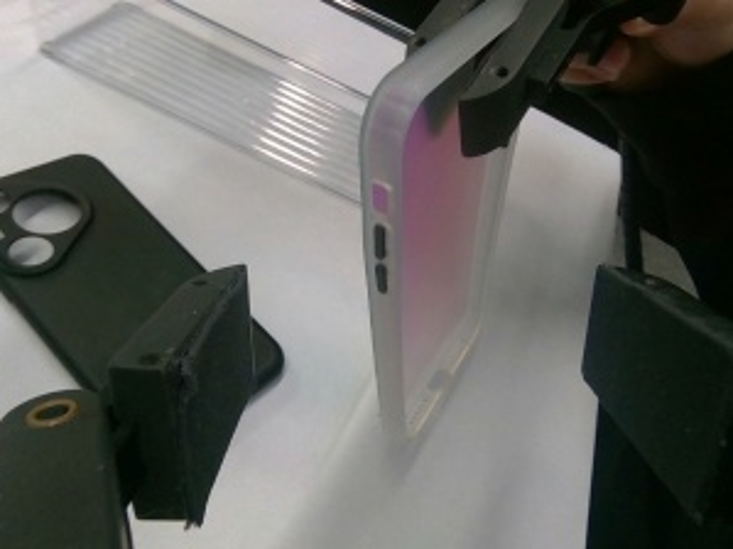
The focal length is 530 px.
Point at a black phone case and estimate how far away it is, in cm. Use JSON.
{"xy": [89, 287], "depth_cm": 23.9}
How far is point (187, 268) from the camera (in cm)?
26.2
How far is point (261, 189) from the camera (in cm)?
32.3
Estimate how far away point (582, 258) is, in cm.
38.3
